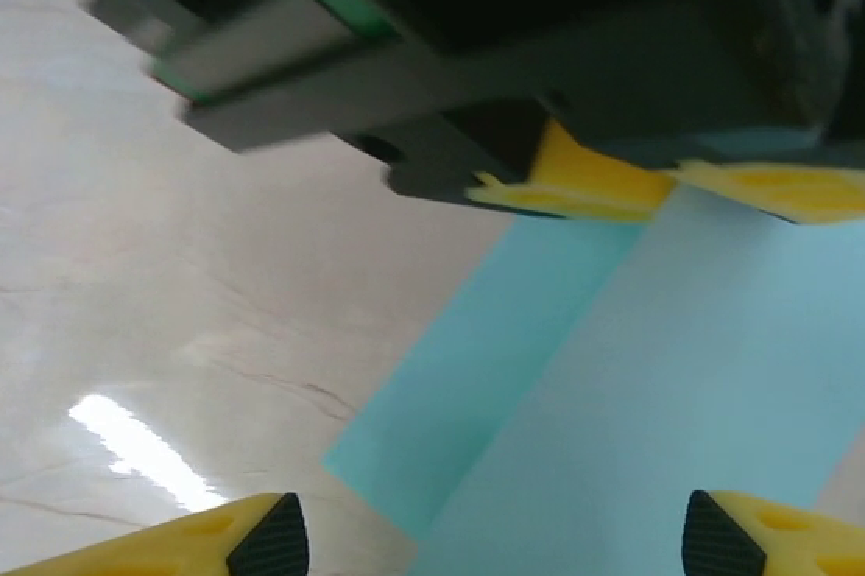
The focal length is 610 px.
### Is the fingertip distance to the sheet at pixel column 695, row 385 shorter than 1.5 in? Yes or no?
No.

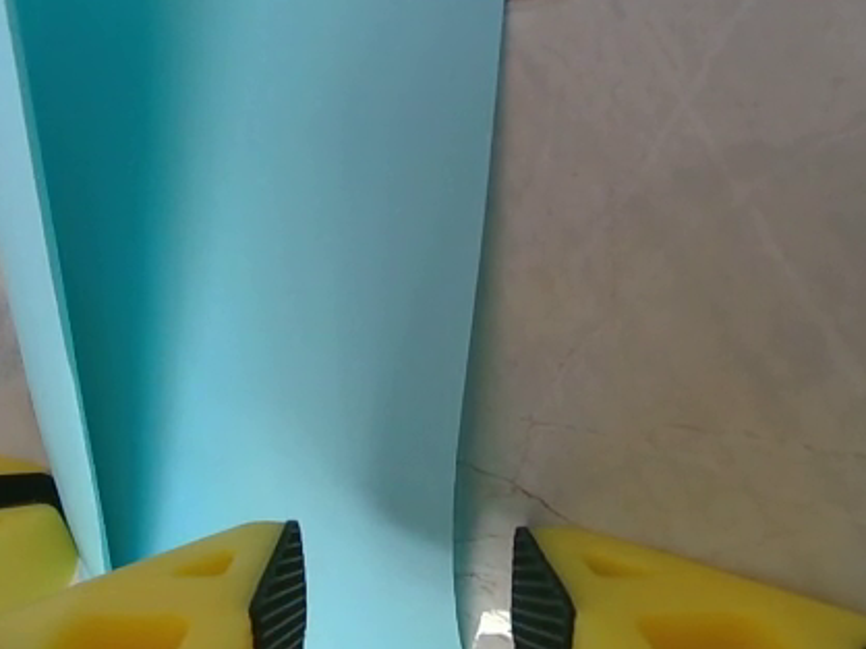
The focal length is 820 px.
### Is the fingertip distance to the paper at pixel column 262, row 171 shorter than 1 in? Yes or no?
No.

